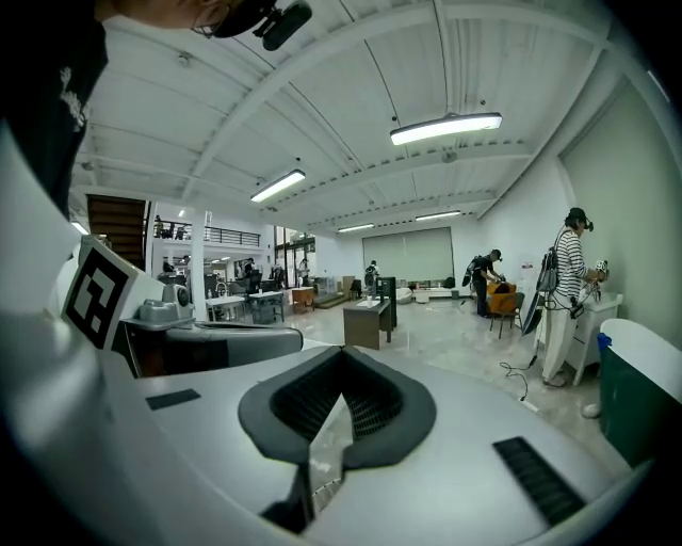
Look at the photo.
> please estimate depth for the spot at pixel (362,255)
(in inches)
222.8 inches
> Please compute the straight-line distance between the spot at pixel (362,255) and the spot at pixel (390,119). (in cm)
442.0 centimetres
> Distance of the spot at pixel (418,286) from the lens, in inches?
204.2 inches
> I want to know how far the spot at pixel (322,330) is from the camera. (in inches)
128.5 inches
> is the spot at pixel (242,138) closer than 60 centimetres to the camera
Nope
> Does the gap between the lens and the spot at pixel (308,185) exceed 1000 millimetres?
Yep
